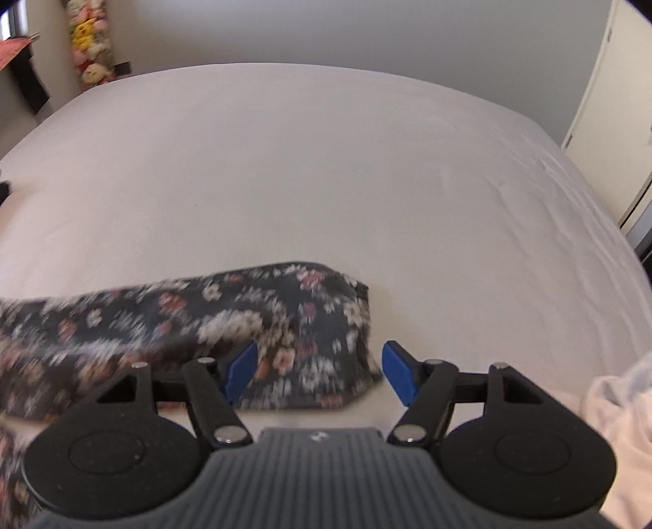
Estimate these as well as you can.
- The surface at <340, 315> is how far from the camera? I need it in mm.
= 272
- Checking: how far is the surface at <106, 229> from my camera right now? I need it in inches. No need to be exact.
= 14
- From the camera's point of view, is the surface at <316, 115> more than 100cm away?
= nope
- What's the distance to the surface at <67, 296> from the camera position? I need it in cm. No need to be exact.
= 28
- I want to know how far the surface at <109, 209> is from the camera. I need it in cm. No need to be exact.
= 38
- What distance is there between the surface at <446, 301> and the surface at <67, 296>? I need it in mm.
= 467
